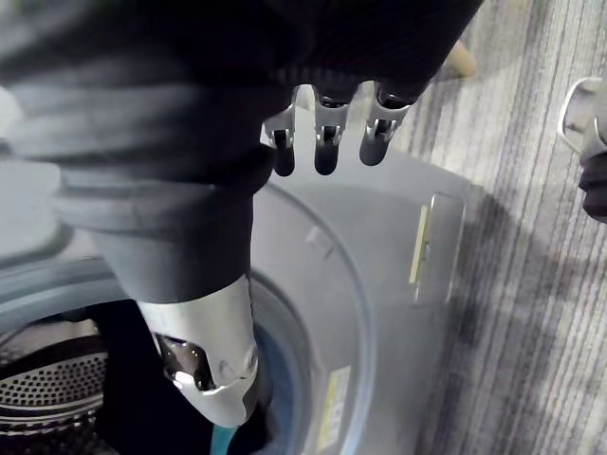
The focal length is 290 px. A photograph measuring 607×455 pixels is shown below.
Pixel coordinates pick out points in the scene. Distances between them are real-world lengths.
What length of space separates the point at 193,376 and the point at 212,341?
11 mm

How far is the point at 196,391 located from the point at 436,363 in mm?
452

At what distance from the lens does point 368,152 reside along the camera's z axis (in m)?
0.160

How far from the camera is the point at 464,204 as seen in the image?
1.349ft

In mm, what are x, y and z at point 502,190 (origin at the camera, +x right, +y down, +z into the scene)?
(279, -64, 385)

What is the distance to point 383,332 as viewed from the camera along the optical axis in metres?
0.320

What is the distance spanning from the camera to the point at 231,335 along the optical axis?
7.2 centimetres

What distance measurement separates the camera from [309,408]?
26.6 centimetres

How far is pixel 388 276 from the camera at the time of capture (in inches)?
12.24

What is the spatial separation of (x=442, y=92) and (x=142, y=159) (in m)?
0.523

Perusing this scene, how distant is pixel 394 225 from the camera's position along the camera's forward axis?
0.304 m

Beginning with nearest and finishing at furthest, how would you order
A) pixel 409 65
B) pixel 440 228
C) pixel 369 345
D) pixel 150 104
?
pixel 150 104 → pixel 409 65 → pixel 369 345 → pixel 440 228

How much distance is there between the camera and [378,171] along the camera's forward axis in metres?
0.273

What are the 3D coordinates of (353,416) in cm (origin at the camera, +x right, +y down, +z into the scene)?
(6.2, 19.2, 30.7)

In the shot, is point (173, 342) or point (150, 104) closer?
point (150, 104)

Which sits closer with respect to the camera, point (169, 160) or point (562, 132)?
point (169, 160)

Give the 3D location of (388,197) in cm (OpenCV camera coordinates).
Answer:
(9.4, -4.1, 29.0)

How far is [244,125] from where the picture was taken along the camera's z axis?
0.167 ft

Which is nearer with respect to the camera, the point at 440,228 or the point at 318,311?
the point at 318,311

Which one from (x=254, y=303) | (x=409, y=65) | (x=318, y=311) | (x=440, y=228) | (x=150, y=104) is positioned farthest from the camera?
(x=440, y=228)

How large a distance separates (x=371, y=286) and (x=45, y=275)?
255 mm

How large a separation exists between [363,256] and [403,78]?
0.220 m
